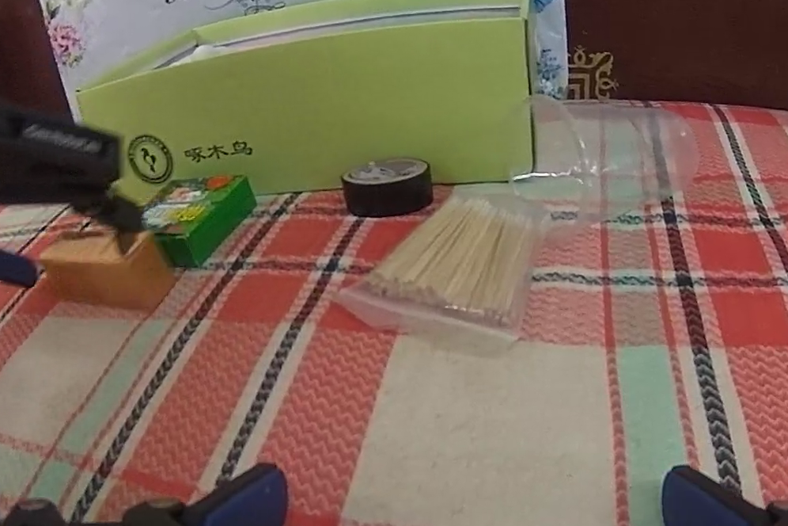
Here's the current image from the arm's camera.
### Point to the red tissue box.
Not visible.

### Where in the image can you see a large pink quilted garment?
Not in the image.

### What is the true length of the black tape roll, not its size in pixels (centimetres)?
4.5 centimeters.

